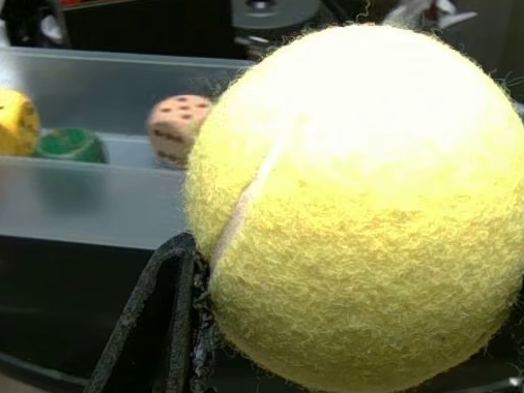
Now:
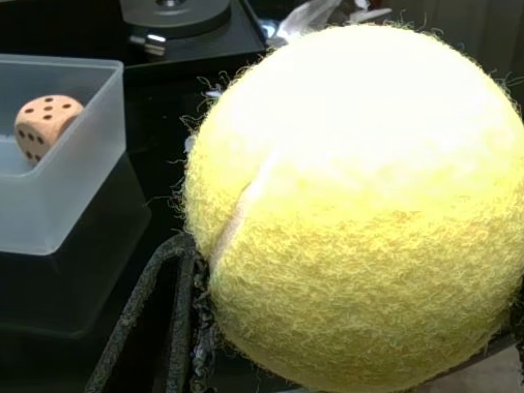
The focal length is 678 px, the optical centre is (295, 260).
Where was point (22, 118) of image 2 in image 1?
[159, 117]
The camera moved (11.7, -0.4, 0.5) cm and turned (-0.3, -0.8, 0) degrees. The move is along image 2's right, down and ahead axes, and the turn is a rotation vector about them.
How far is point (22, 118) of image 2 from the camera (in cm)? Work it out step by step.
In image 1: (159, 117)
Lens distortion: small
Corrected for the turn = (159, 117) rotated by (0.3, 0.8, 0) degrees = (169, 114)
Disparity in x = 169 − 22 = 147 px
Pixels from centre = 169 − 295 = -126 px
Depth = (focal length × move right − pixels from centre × move ahead) ÷ disparity = (678 × 11.7 − (-126) × 0.5) ÷ 147 = (7932.6 − (-63)) ÷ 147 = 7995.6 ÷ 147 = 54.4 cm
